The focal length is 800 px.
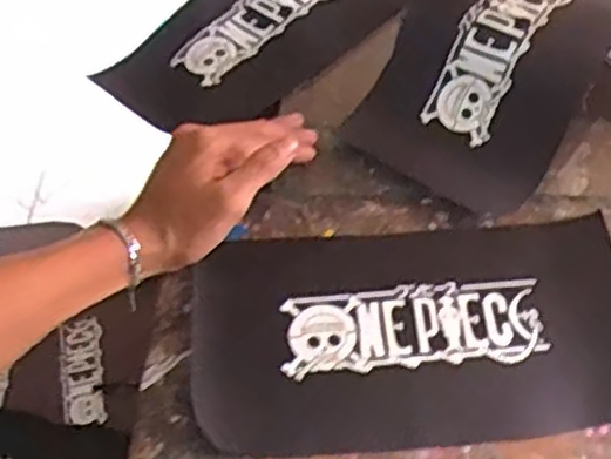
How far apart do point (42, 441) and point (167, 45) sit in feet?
2.151

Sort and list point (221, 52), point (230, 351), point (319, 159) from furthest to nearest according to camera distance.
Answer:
point (221, 52) → point (319, 159) → point (230, 351)

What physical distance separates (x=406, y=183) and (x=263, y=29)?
18.9 centimetres

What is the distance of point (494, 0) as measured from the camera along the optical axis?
1.896 feet

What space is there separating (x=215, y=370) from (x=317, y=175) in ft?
0.502

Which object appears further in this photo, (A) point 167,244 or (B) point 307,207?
(B) point 307,207

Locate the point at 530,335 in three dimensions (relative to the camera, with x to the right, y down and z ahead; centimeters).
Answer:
(14.5, 6.8, 49.9)

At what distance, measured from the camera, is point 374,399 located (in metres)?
0.538

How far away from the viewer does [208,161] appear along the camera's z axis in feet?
1.634

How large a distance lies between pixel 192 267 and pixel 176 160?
0.224ft

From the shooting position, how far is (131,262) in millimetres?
485

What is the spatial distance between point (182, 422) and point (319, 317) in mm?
104

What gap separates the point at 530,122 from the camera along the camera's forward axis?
0.599m

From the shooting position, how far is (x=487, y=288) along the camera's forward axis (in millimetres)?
517

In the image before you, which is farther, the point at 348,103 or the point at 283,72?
the point at 283,72

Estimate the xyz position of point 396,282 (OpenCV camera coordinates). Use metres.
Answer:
(0.061, 0.035, 0.525)

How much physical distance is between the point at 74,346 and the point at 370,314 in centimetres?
75.9

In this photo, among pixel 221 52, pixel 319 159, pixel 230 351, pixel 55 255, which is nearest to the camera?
pixel 55 255

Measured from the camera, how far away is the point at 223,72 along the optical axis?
2.048ft

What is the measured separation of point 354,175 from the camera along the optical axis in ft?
1.832

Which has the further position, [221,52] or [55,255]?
[221,52]

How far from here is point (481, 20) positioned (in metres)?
0.573

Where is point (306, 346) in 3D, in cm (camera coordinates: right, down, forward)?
(0.2, 7.3, 49.9)
